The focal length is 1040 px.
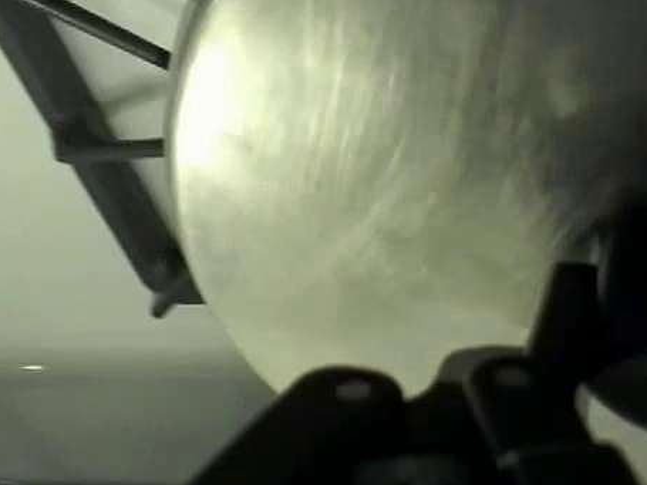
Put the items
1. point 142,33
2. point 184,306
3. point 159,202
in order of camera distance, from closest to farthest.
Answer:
1. point 142,33
2. point 159,202
3. point 184,306

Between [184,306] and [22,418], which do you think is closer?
[184,306]

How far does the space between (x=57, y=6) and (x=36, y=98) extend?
6.6 cm

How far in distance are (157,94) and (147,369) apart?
19.7 cm

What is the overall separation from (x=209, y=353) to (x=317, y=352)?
395 millimetres

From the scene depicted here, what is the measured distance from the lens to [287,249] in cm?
17.5

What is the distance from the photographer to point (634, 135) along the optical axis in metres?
0.151

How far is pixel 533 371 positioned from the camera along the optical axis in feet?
0.413

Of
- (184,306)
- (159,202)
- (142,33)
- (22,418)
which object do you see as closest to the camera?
(142,33)

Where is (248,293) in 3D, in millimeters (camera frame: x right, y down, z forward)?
(-12, 9, 182)

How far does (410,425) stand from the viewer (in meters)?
0.123

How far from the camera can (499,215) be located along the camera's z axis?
0.165 metres

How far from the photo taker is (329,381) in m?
0.125

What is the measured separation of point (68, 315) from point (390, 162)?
45.2cm

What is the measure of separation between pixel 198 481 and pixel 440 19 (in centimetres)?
7.2

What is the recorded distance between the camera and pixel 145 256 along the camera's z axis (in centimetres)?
51.5

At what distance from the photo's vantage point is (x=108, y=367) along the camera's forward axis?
61.0 cm

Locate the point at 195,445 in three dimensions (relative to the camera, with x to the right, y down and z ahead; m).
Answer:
(-0.067, 0.110, 0.583)

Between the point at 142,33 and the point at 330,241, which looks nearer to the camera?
the point at 330,241

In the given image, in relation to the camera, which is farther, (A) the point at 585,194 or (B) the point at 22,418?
(B) the point at 22,418

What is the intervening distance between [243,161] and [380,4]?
35 millimetres

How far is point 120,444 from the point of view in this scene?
1.990 ft

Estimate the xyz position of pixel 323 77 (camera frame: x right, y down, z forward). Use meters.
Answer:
(0.000, -0.024, 0.154)
